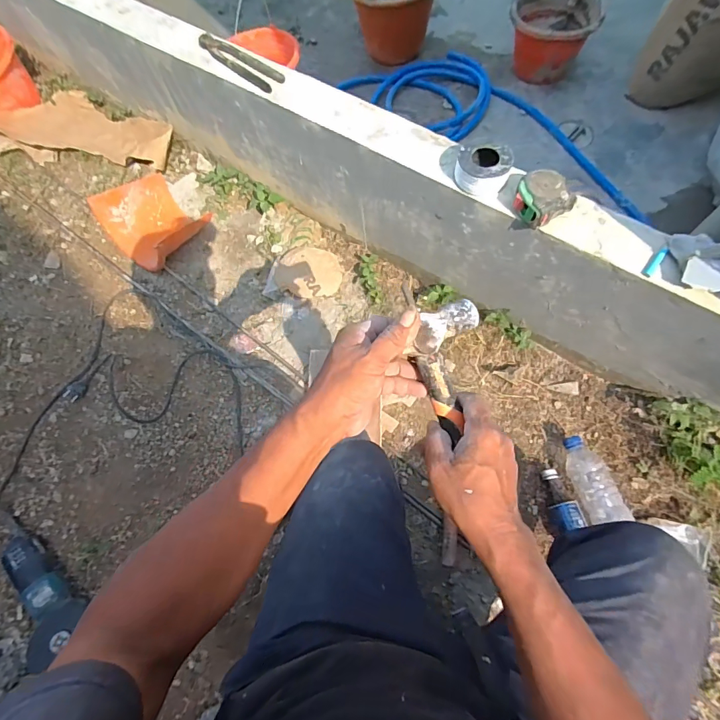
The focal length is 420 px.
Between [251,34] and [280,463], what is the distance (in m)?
1.396

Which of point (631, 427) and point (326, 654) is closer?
point (326, 654)

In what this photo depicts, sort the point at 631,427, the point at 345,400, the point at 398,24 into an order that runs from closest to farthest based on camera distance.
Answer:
the point at 345,400, the point at 631,427, the point at 398,24

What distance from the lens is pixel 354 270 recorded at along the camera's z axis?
1026 millimetres

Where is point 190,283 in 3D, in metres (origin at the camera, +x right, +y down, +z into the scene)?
(-0.422, -0.191, 1.041)

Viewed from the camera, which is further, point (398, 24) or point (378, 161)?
point (398, 24)

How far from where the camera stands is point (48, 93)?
4.077ft

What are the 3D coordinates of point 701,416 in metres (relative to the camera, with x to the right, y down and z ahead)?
(0.622, 0.103, 0.760)

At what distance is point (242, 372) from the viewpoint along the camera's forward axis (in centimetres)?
93.1

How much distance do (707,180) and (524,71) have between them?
1.859 feet

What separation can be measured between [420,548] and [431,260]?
0.583 meters

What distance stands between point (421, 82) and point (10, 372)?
135.7 cm

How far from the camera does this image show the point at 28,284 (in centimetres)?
105.3

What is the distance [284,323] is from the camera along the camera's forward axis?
98.6 centimetres

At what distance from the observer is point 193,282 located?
40.99 inches

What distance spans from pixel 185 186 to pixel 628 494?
127.5 cm

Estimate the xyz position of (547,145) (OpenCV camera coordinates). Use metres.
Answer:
(0.522, -0.597, 1.163)

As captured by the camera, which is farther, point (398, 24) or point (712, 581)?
point (398, 24)

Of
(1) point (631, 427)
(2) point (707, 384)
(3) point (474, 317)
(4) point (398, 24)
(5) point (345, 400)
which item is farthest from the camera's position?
(4) point (398, 24)

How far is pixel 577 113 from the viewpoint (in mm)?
1181

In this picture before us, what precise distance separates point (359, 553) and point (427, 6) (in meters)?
1.449

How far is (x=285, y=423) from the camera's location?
1.194 ft

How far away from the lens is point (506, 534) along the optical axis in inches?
13.86
